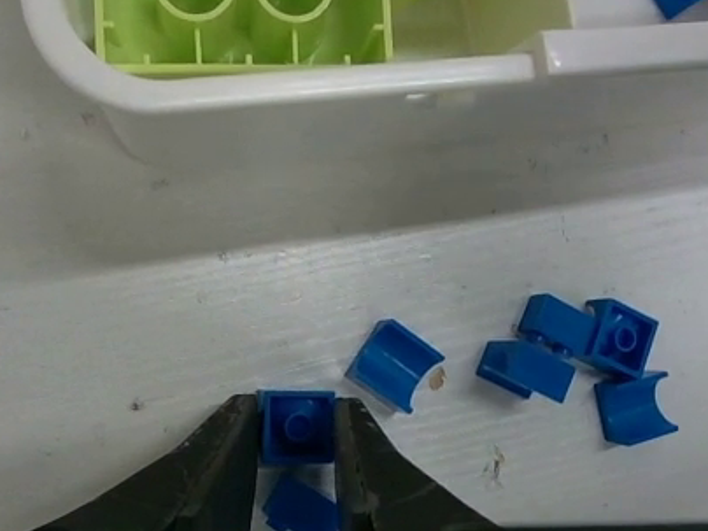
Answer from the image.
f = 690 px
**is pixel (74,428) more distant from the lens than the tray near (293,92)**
yes

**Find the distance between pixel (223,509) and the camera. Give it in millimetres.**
The depth is 91 millimetres.

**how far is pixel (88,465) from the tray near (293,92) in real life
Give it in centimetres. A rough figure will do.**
I get 9 centimetres.

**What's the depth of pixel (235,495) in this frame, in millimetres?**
About 103 millimetres from the camera.

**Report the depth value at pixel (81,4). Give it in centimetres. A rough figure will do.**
Its depth is about 11 centimetres.

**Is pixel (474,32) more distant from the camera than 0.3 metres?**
no

